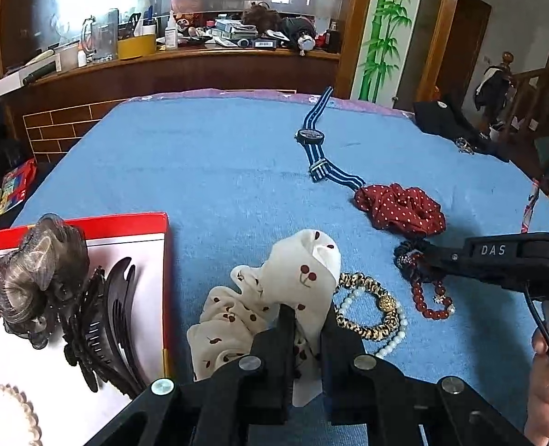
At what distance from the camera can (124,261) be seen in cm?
17.6

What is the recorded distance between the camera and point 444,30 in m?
0.551

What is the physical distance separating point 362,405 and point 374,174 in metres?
0.330

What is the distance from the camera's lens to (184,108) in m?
0.476

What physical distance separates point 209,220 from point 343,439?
0.698 feet

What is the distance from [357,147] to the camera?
40.9cm

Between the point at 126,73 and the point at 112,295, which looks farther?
the point at 126,73

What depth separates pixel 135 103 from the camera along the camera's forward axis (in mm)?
506

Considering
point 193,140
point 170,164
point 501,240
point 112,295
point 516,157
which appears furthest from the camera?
point 516,157

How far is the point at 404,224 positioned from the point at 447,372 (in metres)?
0.137

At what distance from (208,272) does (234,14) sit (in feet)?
2.619

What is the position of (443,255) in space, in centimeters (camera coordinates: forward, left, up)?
(20.4, -13.9, -2.7)

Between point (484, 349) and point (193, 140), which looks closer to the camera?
point (484, 349)

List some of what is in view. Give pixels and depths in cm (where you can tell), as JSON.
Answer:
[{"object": "red-rimmed white tray", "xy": [139, 220], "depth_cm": 21.5}, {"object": "cluttered wooden counter", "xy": [172, 68], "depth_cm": 61.1}, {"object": "grey hair bun", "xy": [38, 266]}, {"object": "white cherry-print scrunchie", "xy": [273, 295], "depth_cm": 10.0}, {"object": "pearl bracelet", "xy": [10, 433]}, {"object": "blue cloth", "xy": [218, 174], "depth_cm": 32.3}]

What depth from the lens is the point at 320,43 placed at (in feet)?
2.181

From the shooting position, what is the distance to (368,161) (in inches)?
14.85

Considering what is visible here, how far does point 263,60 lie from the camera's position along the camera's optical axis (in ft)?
2.058

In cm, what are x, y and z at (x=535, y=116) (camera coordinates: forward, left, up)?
(185.8, -267.8, 118.9)
